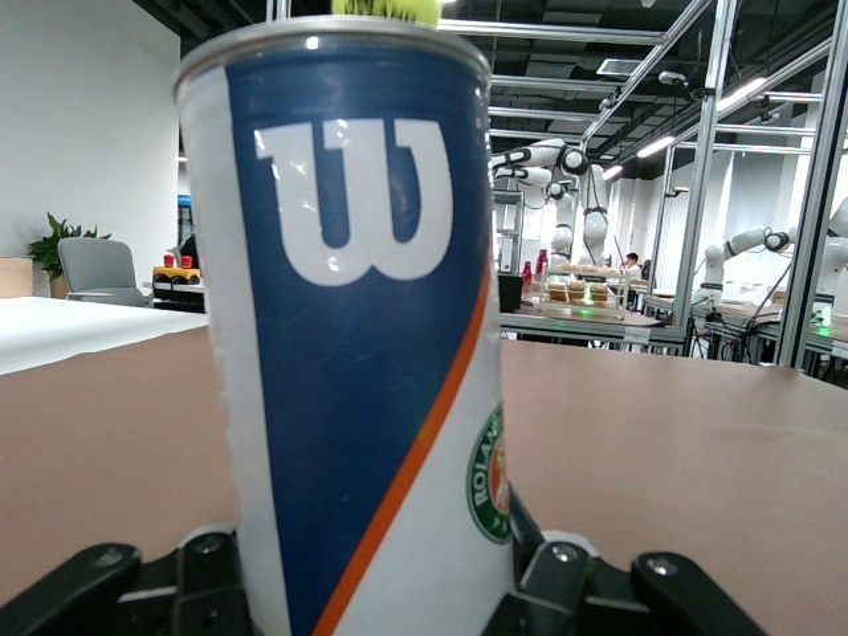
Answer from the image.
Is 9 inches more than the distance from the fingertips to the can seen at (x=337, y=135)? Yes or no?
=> Yes
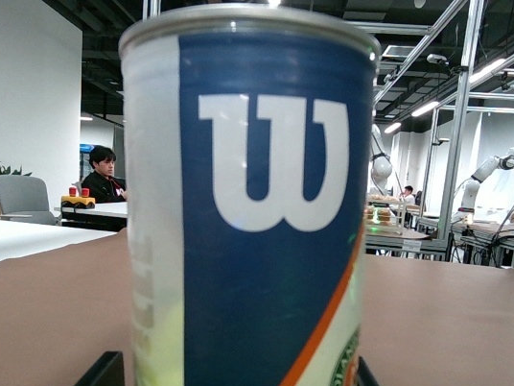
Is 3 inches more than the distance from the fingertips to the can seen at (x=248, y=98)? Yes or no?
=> No
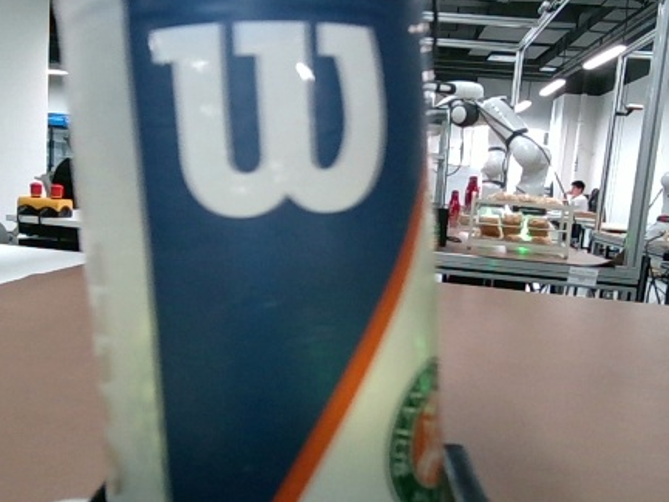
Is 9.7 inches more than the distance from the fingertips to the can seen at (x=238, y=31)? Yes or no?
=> Yes
